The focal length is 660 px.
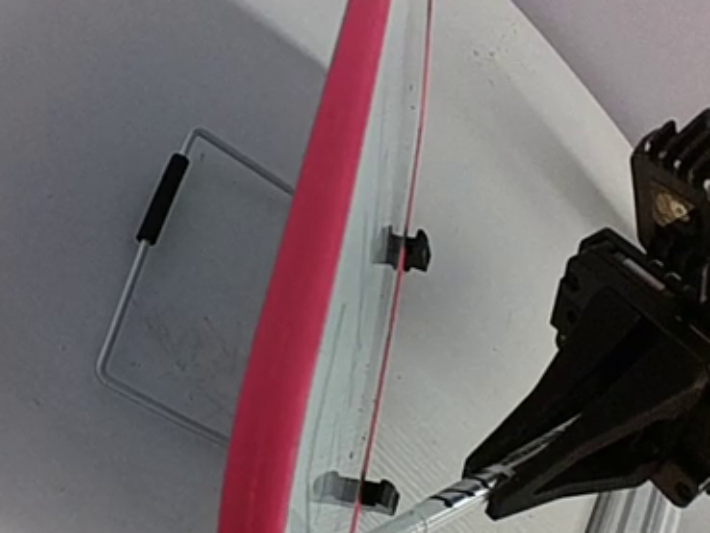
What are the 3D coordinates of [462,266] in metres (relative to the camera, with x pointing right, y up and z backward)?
(0.077, 0.000, -0.462)

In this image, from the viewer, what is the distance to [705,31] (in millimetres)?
652

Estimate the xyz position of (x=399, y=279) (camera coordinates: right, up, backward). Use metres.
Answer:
(0.029, -0.009, -0.422)

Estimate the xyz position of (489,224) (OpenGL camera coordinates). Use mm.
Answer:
(105, 32, -501)

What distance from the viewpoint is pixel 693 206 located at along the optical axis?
16.1 centimetres

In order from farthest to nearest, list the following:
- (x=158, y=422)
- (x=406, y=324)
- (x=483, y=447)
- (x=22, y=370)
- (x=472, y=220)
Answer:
(x=472, y=220)
(x=406, y=324)
(x=158, y=422)
(x=22, y=370)
(x=483, y=447)

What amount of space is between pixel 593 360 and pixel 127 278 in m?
0.220

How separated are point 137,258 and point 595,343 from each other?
8.72 inches

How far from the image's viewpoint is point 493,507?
0.662 feet

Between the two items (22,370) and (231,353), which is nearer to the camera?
(22,370)

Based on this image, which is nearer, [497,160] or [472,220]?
[472,220]

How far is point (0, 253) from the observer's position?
10.92 inches

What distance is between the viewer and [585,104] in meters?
0.701

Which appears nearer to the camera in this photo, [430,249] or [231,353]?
[231,353]

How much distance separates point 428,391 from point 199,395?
151 mm

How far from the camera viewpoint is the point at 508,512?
0.205 metres

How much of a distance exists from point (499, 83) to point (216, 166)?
33.6cm

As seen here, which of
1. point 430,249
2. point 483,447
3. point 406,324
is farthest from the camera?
point 430,249

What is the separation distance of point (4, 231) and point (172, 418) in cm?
12.2

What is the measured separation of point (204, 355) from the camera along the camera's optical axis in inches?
12.71

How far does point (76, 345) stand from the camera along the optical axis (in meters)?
0.285

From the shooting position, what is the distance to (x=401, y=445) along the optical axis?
0.373m

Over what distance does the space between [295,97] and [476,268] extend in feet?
0.581
